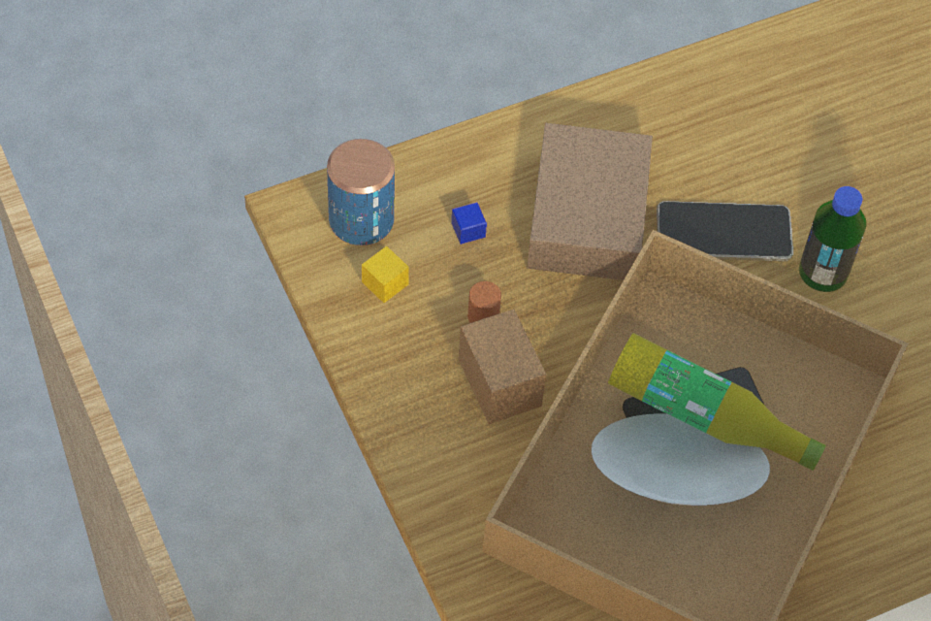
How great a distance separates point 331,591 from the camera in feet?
10.158

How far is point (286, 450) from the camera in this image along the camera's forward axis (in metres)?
3.219

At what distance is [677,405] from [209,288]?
1.395 metres

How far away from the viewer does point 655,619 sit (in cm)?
205.1

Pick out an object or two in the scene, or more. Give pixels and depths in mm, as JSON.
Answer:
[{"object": "phone", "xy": [729, 229], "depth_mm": 2339}, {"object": "plate", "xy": [677, 462], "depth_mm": 2153}]

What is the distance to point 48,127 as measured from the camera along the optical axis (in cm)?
353.0

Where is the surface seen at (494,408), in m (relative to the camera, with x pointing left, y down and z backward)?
(-0.030, 0.104, -2.178)

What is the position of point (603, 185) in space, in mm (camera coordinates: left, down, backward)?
(-155, -139, -2302)

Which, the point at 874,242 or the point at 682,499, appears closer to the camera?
the point at 682,499

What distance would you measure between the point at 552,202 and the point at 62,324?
22.93 inches

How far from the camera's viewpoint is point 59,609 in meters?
3.064

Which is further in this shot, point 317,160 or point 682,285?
point 317,160

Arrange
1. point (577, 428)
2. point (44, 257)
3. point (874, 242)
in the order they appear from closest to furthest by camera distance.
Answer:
point (44, 257)
point (577, 428)
point (874, 242)

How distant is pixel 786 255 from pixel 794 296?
0.118 meters

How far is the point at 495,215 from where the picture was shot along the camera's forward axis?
2347 millimetres

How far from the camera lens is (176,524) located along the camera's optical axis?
3.145 meters

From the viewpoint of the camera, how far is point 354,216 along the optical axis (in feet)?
7.435

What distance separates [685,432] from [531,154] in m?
0.402
